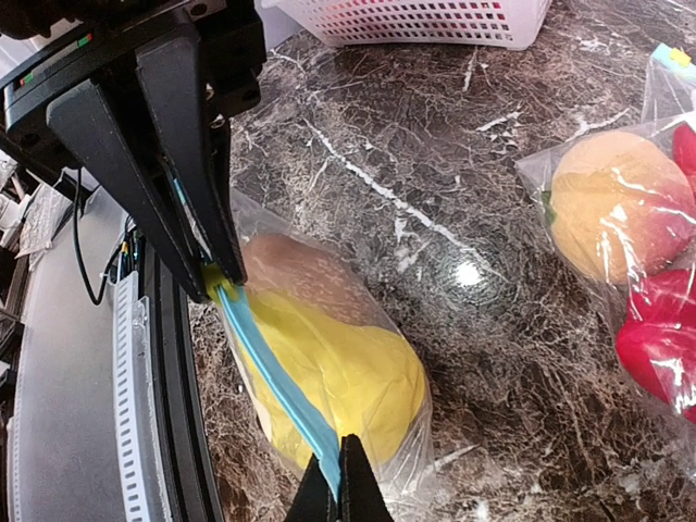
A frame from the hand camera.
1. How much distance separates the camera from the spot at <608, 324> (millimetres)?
166
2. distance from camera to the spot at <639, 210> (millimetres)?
117
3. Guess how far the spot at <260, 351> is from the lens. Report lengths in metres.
0.10
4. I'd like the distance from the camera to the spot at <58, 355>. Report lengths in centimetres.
43
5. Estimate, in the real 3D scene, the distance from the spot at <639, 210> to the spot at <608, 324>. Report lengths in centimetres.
8
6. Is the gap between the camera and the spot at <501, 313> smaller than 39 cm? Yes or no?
yes
